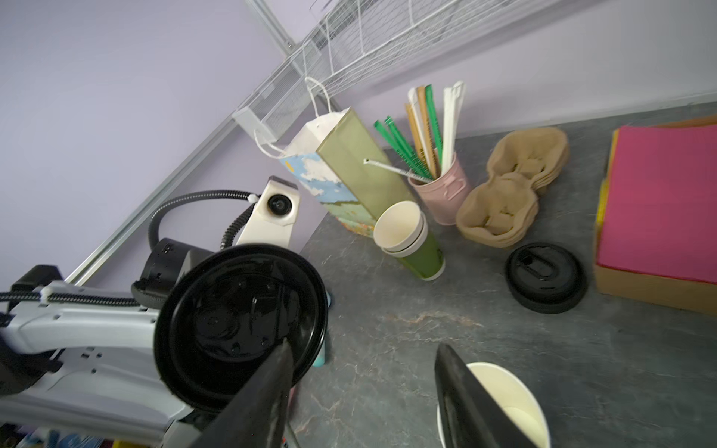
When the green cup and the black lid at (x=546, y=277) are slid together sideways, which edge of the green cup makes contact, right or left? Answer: right
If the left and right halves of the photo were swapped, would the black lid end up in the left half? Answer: yes
